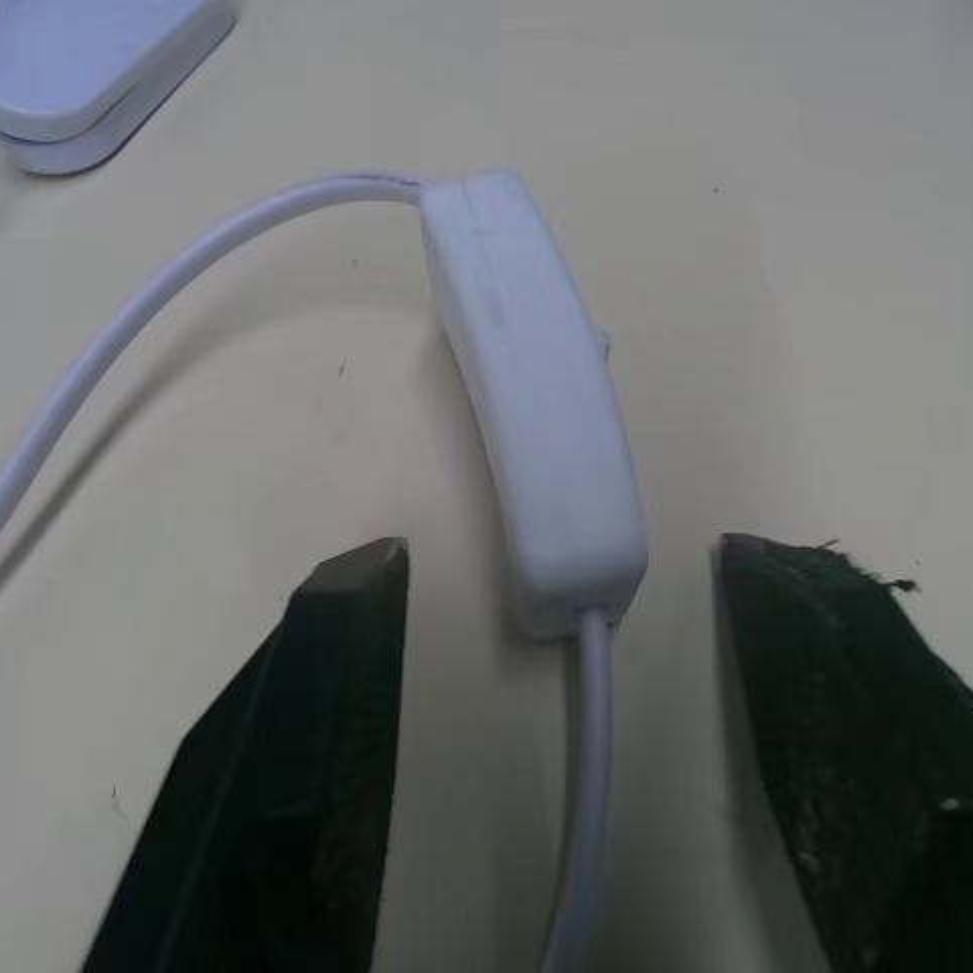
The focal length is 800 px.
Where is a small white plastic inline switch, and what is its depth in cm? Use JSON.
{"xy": [511, 313], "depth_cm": 9.3}
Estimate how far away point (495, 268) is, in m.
0.096
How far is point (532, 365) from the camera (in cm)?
9.0
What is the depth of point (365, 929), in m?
0.080
